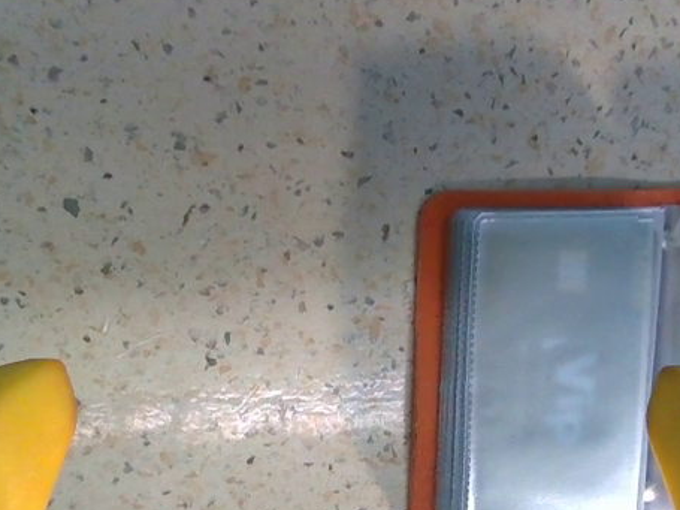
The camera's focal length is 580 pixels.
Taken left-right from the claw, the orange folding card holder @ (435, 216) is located 1.9 cm to the right.
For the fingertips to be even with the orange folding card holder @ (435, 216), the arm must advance 6.2 cm.
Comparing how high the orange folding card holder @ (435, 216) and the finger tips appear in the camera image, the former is higher.
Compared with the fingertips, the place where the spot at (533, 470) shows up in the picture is lower.
